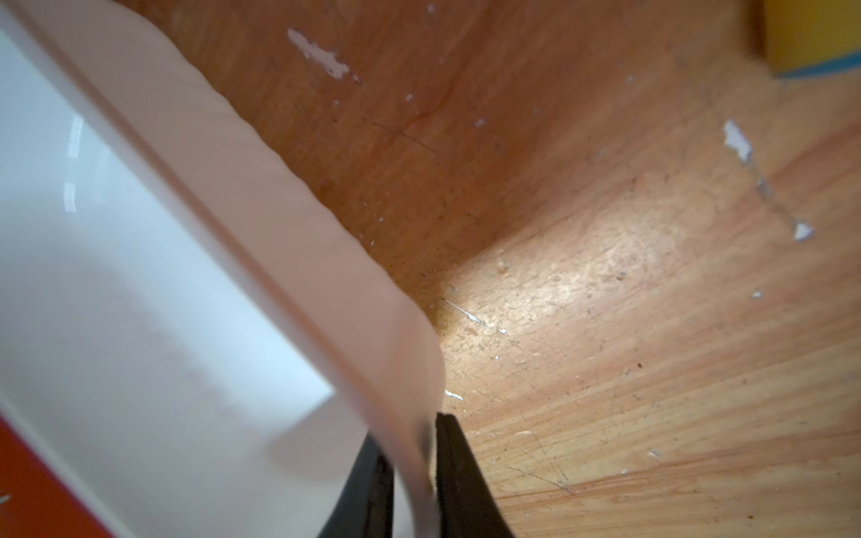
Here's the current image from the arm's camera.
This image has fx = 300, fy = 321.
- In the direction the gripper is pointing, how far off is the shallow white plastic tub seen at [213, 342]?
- Around 8 centimetres.
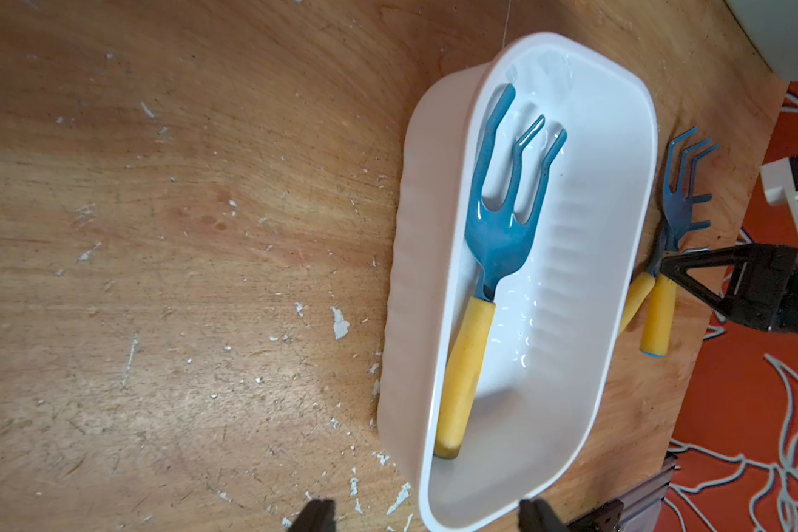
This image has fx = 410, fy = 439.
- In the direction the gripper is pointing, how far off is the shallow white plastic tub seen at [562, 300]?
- Around 20 centimetres.
